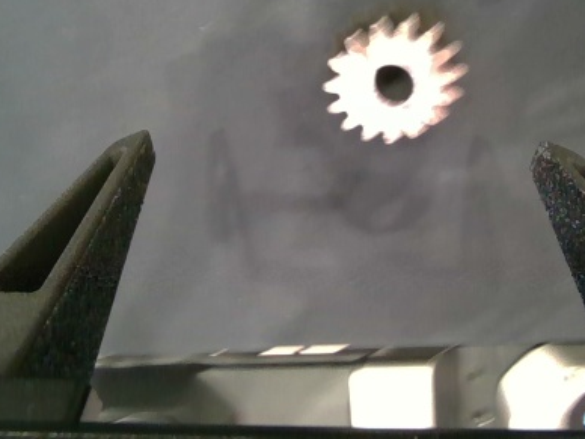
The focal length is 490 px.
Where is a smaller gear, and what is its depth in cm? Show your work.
Pixel: (391, 83)
Opposite edges: (342, 112), (446, 45)
Span in pixels = sqrt((446 - 342)**2 + (112 - 45)**2) = 124 px
Actual span ~ 3.8 cm
Depth = focal length * actual span / span in pixels = 490 * 3.8 / 124 = 15.0 cm
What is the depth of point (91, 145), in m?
0.203
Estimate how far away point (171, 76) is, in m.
0.184
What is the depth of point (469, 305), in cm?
24.8
